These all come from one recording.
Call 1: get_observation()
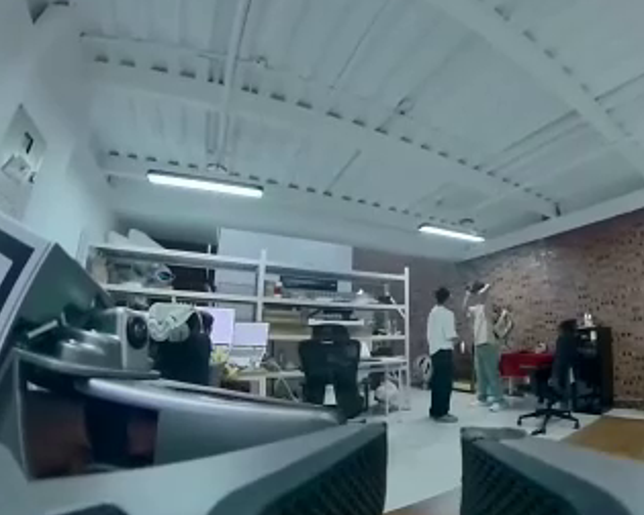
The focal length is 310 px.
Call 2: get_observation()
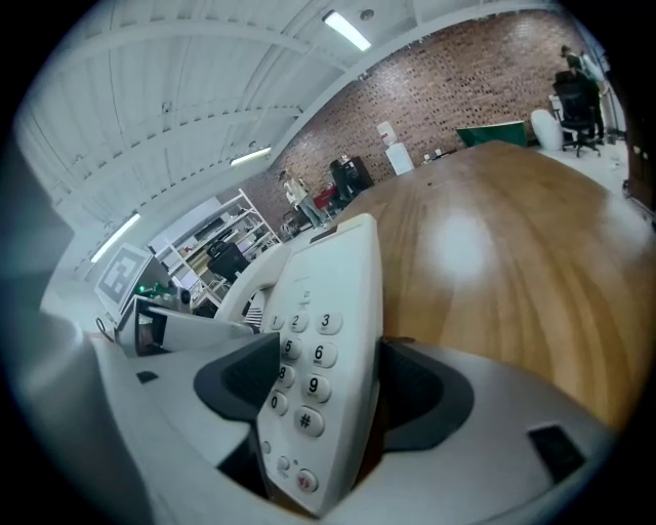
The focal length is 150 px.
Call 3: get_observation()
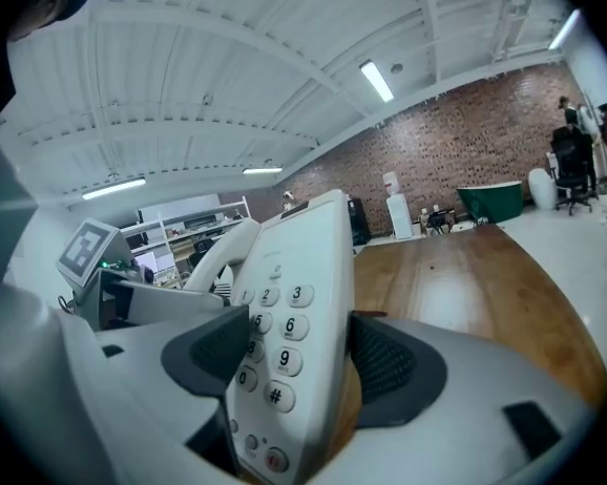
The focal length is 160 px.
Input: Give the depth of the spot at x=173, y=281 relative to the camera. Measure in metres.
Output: about 1.76 m
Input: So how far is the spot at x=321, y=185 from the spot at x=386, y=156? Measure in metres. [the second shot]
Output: about 1.87 m
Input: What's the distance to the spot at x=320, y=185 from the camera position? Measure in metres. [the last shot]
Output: about 4.03 m
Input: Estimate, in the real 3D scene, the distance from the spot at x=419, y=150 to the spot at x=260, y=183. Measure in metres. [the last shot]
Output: about 4.22 m
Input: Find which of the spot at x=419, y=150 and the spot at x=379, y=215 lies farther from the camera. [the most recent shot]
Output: the spot at x=379, y=215
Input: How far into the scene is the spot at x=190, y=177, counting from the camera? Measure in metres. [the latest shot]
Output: about 3.02 m
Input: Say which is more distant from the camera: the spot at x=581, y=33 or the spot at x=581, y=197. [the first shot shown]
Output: the spot at x=581, y=197
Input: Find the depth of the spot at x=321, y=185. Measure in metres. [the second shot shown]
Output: about 3.95 m
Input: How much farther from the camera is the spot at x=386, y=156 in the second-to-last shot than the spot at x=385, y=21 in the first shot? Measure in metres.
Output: 1.08 m
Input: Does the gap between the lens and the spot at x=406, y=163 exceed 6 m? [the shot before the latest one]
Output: no
